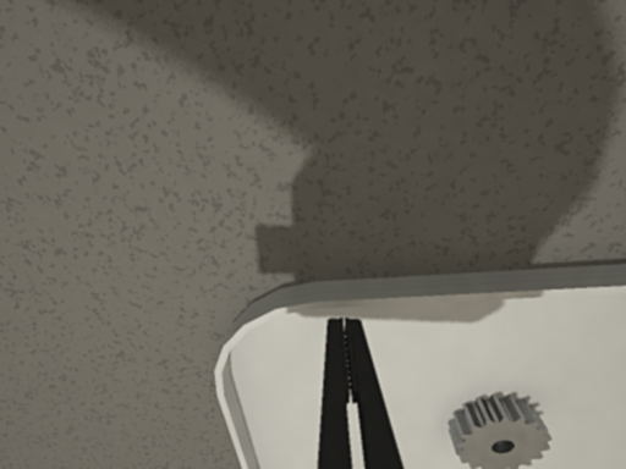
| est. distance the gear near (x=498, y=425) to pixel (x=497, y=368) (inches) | 1.1 |
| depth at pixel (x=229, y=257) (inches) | 5.4 |
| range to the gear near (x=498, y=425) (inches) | 6.0 |
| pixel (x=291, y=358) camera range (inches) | 6.2 |
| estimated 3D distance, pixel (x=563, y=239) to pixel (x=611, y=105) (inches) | 1.9 |
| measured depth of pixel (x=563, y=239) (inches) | 4.9 |
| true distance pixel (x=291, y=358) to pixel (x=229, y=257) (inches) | 2.4 |
